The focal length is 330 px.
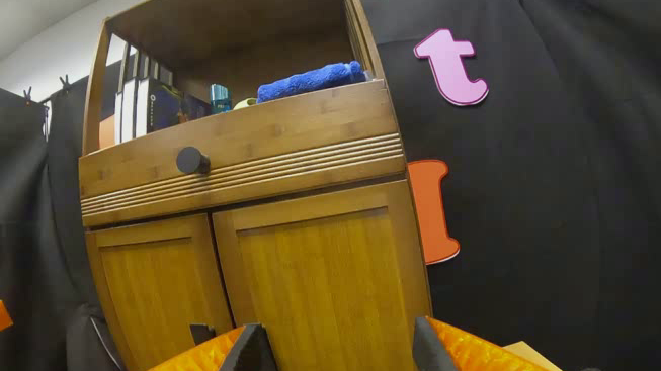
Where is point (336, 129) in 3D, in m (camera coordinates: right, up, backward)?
(0.009, 0.088, -0.445)

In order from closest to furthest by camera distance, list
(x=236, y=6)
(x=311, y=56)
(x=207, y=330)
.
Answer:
(x=207, y=330), (x=236, y=6), (x=311, y=56)

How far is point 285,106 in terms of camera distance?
18.16 inches

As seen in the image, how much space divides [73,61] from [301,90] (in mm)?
2624

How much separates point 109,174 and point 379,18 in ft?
3.157

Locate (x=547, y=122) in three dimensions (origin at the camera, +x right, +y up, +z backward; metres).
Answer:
(0.677, 0.223, -0.832)

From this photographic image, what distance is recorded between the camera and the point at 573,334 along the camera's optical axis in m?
0.714

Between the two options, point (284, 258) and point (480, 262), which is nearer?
point (284, 258)

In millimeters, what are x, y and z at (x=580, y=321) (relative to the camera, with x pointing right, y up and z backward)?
(799, -491, -713)

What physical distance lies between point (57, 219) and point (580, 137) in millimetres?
1865

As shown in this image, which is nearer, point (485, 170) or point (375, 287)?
point (375, 287)

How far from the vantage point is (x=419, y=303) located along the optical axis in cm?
40.5

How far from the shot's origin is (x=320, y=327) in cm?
41.7

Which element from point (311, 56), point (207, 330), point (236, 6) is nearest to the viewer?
point (207, 330)

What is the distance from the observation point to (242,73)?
90.7 cm

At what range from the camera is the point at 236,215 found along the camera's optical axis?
44.3 centimetres

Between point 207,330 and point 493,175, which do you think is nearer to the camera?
point 207,330

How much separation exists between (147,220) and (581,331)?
1.224 m

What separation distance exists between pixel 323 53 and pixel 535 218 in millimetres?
838

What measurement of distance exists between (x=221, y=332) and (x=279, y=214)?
9.20 inches

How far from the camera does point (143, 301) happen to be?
44.3 centimetres

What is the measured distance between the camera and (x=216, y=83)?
0.911m

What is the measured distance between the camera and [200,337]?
0.405 metres
